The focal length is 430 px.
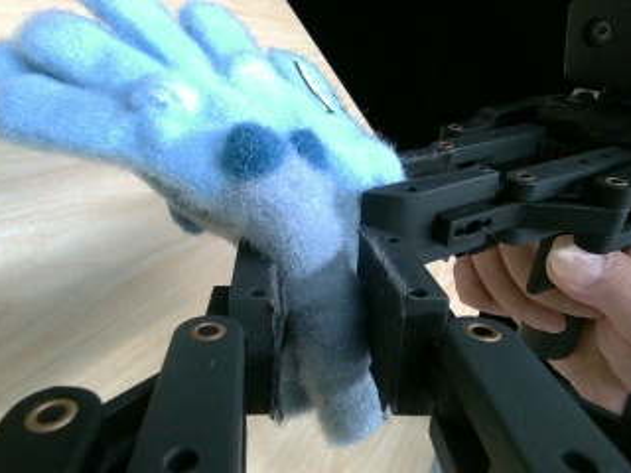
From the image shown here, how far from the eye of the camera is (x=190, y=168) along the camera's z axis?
0.087 meters

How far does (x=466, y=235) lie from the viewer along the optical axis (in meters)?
0.106

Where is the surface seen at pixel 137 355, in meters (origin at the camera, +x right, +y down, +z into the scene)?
(-0.083, 0.055, 0.192)

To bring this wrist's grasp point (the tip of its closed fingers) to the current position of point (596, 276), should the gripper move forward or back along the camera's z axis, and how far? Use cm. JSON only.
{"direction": "forward", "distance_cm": 2.8}

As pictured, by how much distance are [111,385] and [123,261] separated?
0.061 m

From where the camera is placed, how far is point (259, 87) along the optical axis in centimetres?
9.8

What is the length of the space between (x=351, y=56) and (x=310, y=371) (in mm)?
546

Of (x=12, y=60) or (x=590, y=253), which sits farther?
(x=590, y=253)

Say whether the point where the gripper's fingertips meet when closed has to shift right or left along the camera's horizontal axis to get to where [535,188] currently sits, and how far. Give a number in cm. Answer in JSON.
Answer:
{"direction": "right", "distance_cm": 6.0}

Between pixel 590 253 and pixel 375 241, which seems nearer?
pixel 375 241

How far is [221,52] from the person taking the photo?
3.99 inches

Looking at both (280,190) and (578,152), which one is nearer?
(280,190)

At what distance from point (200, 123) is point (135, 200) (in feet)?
0.523

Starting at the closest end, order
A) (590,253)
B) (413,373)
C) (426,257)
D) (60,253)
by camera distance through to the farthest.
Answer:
1. (413,373)
2. (426,257)
3. (590,253)
4. (60,253)

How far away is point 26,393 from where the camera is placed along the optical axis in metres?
0.154

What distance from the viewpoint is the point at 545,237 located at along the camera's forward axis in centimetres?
13.5

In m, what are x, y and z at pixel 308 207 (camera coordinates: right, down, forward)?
(-0.002, -0.006, 0.092)

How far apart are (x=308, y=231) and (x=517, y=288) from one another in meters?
0.131

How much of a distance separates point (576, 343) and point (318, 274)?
15.9 cm

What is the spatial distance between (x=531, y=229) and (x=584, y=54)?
0.086 m

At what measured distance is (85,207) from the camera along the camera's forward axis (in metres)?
0.206

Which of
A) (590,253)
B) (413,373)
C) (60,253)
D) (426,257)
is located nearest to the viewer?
(413,373)

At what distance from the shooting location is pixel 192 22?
0.102 meters

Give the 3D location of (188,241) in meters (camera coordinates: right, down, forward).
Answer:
(-0.074, 0.003, 0.245)

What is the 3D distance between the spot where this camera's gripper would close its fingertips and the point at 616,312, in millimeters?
112

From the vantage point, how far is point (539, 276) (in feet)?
0.510

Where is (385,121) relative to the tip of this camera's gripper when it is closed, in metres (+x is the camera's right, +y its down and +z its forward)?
(0.094, -0.166, 0.482)
